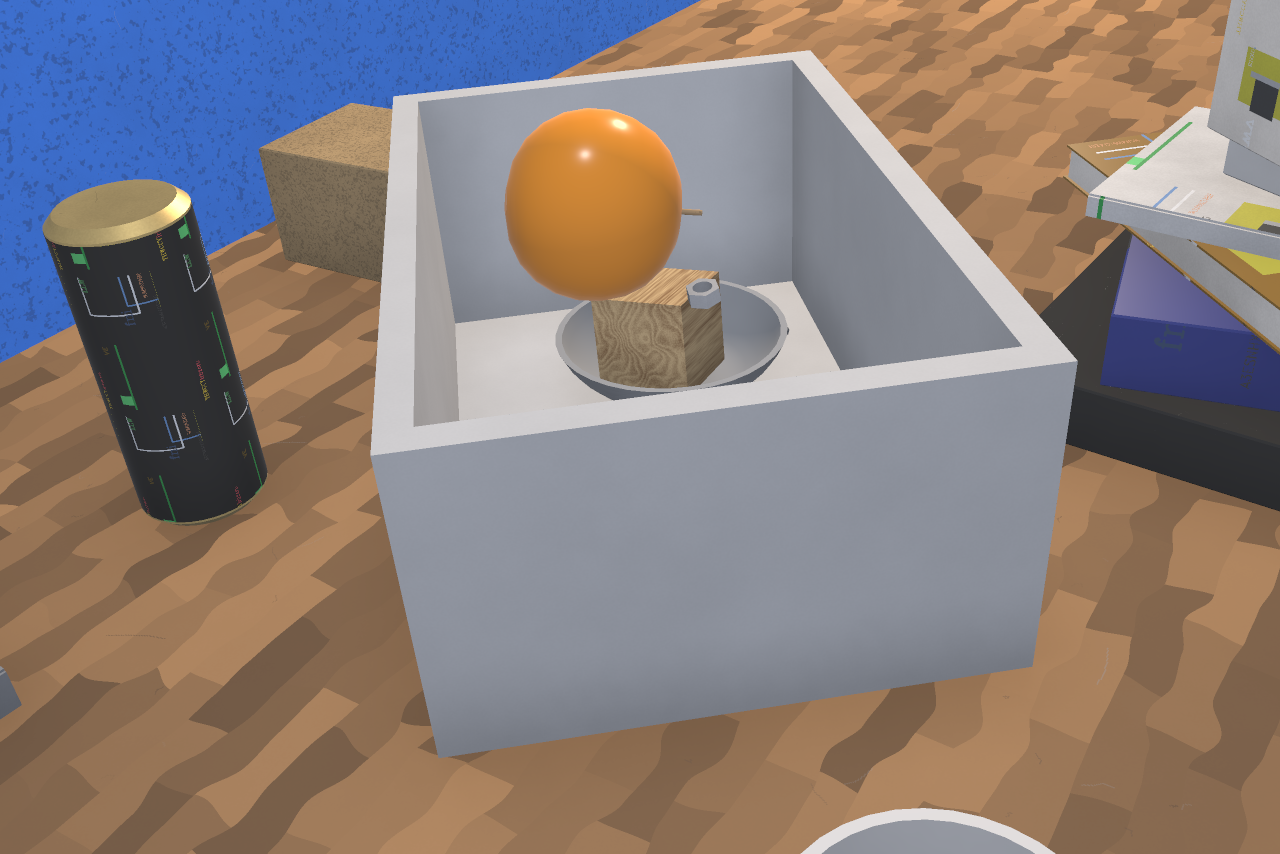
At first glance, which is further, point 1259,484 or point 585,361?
point 585,361

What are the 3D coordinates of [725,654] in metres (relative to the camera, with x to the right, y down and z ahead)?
(0.027, 0.072, 0.401)

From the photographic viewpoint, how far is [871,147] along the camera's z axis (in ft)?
1.639

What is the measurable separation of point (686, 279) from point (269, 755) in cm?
26.5

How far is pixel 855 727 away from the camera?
40.7 centimetres

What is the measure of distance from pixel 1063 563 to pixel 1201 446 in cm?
7.9

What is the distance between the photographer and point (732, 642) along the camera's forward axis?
398 millimetres

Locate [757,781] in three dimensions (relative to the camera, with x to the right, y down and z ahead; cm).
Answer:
(3.7, 11.0, 39.2)

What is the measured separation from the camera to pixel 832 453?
363 mm

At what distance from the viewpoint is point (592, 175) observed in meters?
0.490

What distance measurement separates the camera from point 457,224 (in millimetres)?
617

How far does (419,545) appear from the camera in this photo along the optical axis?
36.0 centimetres

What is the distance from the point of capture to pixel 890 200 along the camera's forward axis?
18.64 inches

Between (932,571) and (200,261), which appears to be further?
(200,261)

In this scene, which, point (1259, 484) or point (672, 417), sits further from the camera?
point (1259, 484)

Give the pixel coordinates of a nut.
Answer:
(703, 293)

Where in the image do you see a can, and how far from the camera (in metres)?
(158, 347), 0.472 metres

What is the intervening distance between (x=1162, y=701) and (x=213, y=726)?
1.032ft

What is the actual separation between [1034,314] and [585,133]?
0.657 ft
